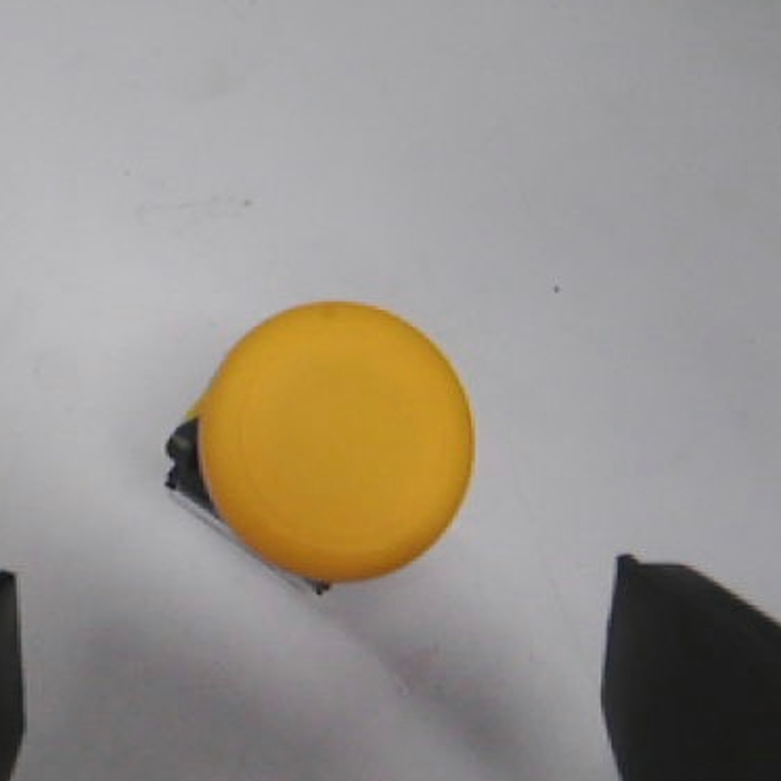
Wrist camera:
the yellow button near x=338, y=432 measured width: 1.5 inches.
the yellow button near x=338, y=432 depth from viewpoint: 5.5 inches.
